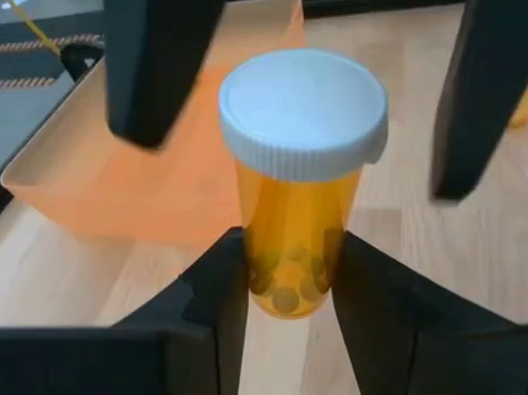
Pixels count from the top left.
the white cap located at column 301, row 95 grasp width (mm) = 24
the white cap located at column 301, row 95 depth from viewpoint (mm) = 61
